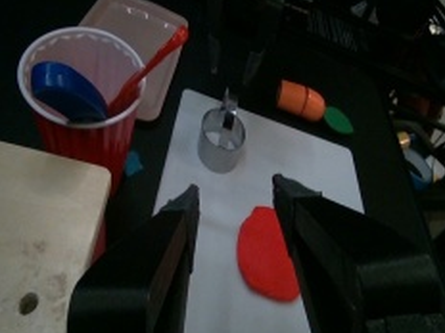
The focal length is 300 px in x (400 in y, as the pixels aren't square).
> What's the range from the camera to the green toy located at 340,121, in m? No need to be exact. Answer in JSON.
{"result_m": 0.48}
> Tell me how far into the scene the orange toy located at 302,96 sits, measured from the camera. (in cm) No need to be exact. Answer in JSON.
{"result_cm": 44}
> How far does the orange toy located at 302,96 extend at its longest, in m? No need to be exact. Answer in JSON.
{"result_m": 0.07}
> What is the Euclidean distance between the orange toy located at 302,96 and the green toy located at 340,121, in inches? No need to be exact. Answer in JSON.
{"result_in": 3}
